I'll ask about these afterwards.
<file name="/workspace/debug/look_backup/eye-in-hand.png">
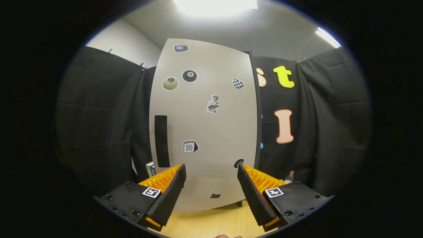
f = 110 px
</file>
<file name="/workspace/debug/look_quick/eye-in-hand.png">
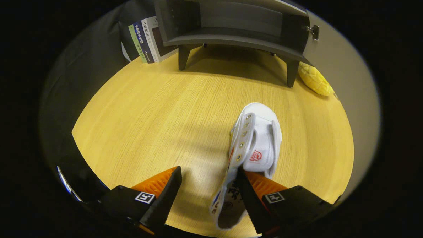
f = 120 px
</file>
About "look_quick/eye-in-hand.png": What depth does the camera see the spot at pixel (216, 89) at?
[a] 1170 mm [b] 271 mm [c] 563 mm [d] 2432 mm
b

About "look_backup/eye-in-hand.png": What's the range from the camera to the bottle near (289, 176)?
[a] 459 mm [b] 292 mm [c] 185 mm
a

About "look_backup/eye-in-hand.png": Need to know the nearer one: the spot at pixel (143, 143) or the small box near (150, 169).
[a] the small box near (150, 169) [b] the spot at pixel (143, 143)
a

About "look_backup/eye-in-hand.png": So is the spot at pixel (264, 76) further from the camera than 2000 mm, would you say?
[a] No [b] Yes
a

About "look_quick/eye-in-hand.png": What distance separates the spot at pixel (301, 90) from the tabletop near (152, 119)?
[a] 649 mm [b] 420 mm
b

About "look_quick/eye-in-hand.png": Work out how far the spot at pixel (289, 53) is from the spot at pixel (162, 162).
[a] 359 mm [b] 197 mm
a

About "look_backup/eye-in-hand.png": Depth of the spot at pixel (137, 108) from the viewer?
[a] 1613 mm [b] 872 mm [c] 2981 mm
b

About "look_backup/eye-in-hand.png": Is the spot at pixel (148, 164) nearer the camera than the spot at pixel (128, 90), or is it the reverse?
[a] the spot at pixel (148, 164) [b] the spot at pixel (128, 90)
a

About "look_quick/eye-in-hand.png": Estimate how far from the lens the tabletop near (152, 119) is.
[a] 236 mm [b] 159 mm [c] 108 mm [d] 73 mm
a

